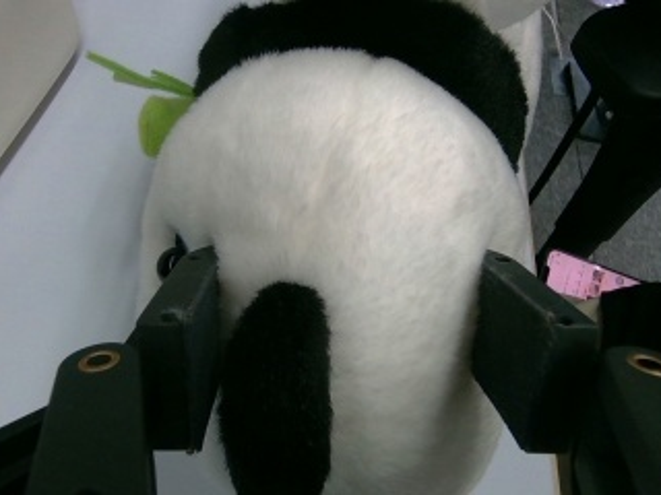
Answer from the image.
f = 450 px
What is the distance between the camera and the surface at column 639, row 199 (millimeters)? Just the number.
442
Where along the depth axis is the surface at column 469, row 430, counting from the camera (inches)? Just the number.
3.7
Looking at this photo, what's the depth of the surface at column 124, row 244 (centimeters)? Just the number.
22.0
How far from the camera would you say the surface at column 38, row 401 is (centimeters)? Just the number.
18.3
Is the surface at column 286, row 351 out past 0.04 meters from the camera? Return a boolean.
true
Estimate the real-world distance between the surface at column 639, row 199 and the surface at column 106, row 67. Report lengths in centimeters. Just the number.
47.0
